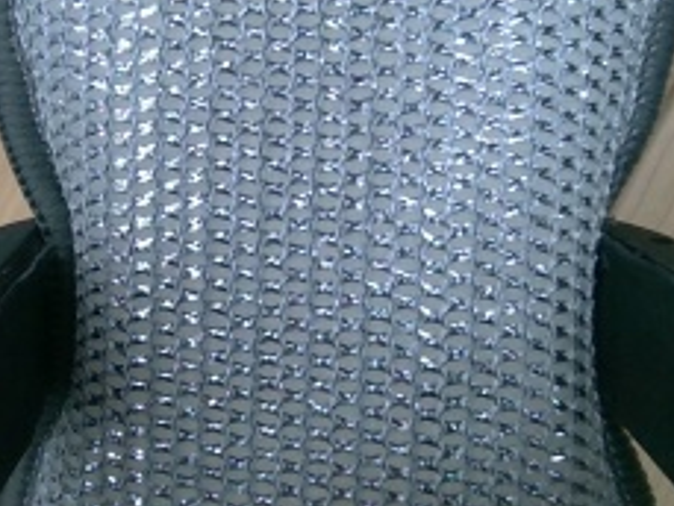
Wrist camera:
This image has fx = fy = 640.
Please verify whether the lens is less than 3 cm from pixel (60, 86). Write 1 for yes and 0 for no.
Answer: 0
does pixel (381, 469) exceed 5.5 cm in distance from the camera
Write 1 for yes and 0 for no.
Answer: 1
camera to pixel (616, 386) distance pls
Answer: approximately 9.0 cm
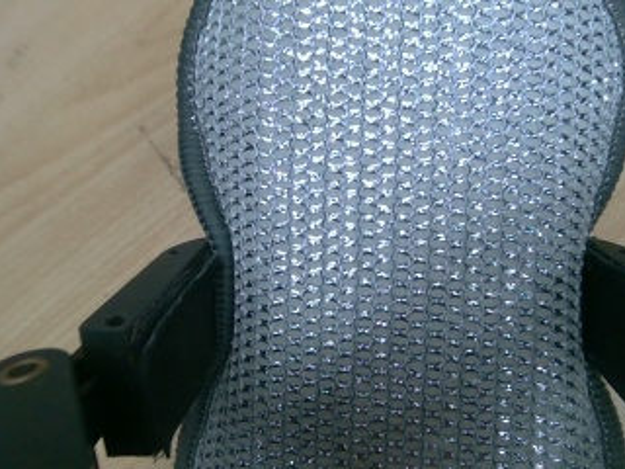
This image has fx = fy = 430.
Please verify whether the lens is less than 20 cm from pixel (331, 442). Write 1 for yes and 0 for no.
Answer: 1
does pixel (579, 143) exceed 10 cm in distance from the camera
Write 1 for yes and 0 for no.
Answer: 0
camera to pixel (125, 356) distance pls
Answer: approximately 6.3 cm
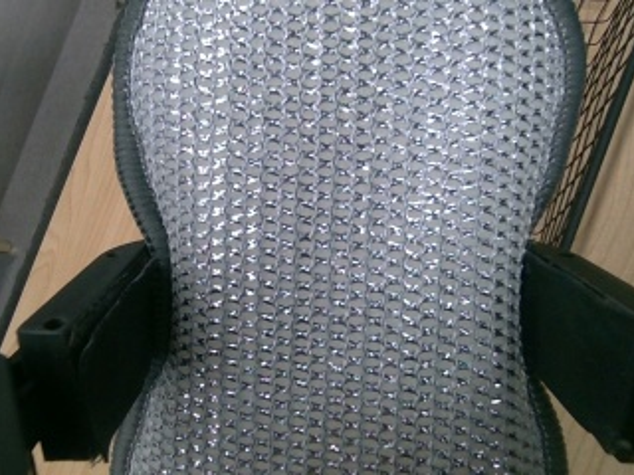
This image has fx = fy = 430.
Please verify whether the lens is less than 50 cm from pixel (619, 155). Write 1 for yes and 0 for no.
Answer: 1
does pixel (296, 204) exceed 20 cm in distance from the camera
Write 1 for yes and 0 for no.
Answer: 0
camera to pixel (94, 56) distance pls
Answer: approximately 122.7 cm
